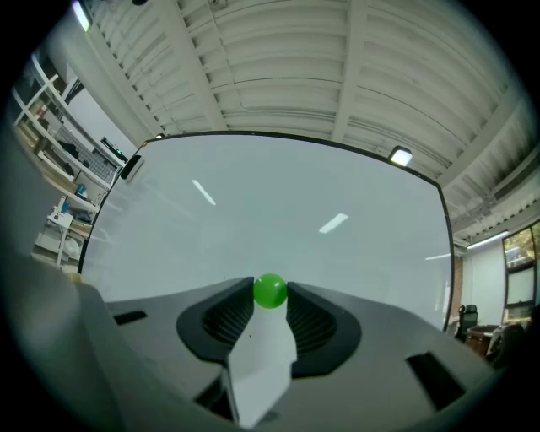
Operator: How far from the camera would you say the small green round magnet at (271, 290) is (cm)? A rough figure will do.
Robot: 10 centimeters
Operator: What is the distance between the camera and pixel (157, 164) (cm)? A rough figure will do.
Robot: 35 centimeters
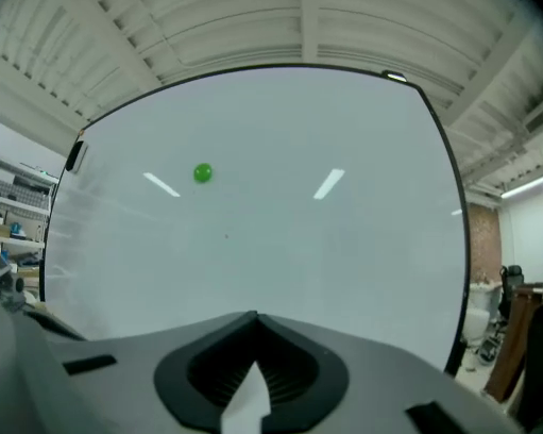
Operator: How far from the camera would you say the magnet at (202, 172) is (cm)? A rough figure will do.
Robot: 25 centimeters
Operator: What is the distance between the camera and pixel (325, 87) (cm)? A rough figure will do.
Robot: 29 centimeters
